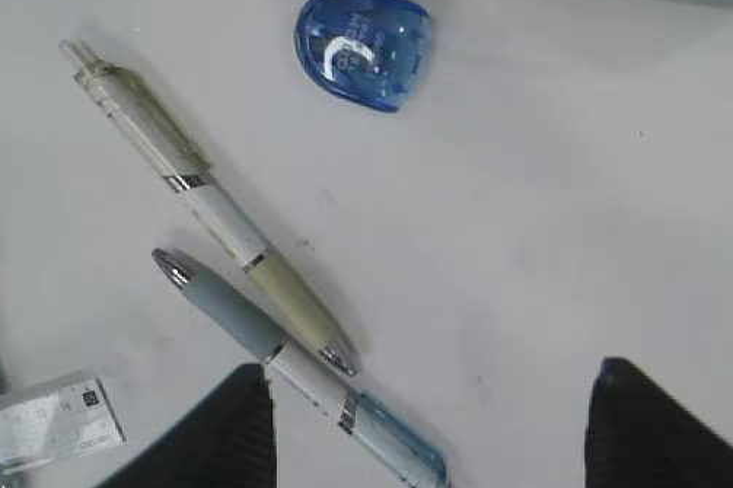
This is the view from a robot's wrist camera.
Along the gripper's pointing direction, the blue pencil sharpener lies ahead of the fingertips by 13.4 cm.
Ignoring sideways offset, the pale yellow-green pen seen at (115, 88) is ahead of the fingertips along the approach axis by 14.1 cm.
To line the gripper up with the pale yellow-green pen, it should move 10.1 cm left and 1.8 cm up.
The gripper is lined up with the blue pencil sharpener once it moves 1.8 cm left and 3.5 cm up.
